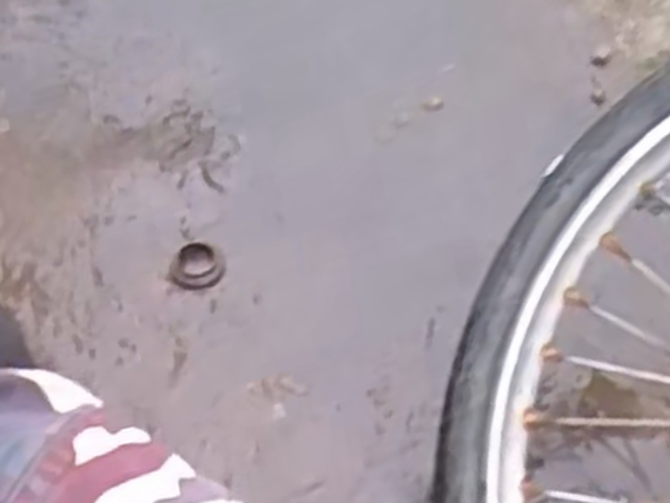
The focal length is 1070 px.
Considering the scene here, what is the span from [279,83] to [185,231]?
0.170 metres

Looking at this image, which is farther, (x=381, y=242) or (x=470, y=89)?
(x=470, y=89)

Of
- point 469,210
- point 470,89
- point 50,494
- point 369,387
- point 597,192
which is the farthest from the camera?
point 470,89

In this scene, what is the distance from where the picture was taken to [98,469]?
0.290 meters

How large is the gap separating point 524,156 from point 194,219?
0.865ft

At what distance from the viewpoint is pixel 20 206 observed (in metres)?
0.832

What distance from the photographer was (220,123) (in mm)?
876

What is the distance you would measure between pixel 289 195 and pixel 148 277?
122 mm

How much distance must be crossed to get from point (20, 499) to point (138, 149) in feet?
1.977

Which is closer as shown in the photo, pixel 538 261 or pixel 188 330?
pixel 538 261

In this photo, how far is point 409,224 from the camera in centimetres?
80.2

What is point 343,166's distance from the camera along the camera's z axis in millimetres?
836

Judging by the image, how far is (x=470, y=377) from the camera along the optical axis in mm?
607

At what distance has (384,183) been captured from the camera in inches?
32.46

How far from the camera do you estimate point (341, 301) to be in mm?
767

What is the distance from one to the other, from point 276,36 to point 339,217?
0.740 feet

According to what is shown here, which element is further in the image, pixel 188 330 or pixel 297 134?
pixel 297 134

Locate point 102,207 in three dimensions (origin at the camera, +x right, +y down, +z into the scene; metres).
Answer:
(-0.178, -0.034, 0.826)

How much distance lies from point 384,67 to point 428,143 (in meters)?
0.099

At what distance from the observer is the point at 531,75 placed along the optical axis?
2.934 ft

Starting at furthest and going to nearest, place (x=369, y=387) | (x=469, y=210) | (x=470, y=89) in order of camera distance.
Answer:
(x=470, y=89) > (x=469, y=210) > (x=369, y=387)

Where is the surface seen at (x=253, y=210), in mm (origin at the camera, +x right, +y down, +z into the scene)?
(-61, -31, 809)

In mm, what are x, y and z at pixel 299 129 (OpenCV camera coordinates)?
(-29, -99, 866)
